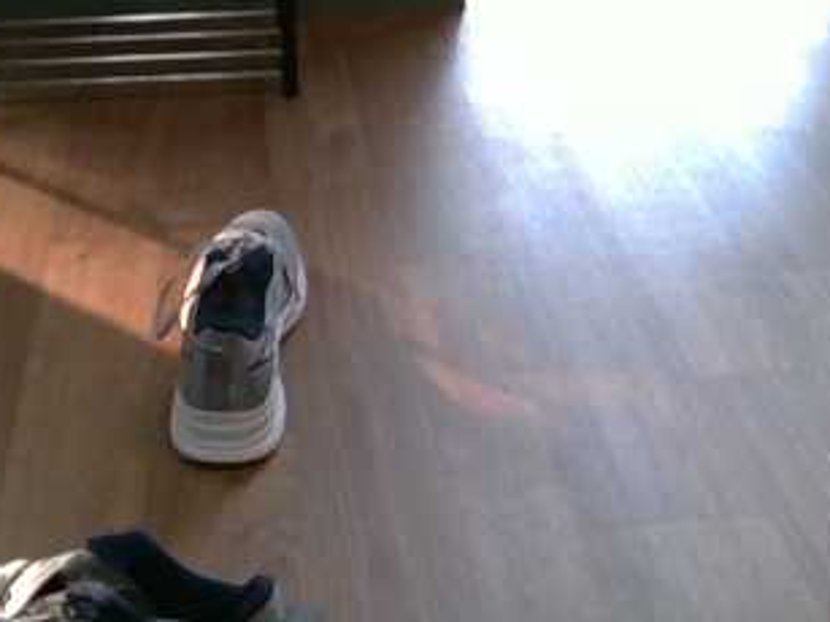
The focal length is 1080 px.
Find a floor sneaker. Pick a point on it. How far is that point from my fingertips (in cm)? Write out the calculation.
Where the fingertips would meet: pixel (392, 465), depth ≈ 10.0 cm
Floor sneaker: pixel (244, 293), depth ≈ 76.7 cm
Forward = object depth − fingertip depth = 76.7 − 10.0 = 66.7 cm
Right of the fingertips ≈ -5.3 cm
Down from the fingertips ≈ 2.7 cm
Total distance = √(forward² + right² + down²) = √(66.7² + (-5.3)² + 2.7²) = 67.0 cm
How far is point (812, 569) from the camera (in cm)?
71.7
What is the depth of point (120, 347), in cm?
90.3
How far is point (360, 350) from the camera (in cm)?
90.1
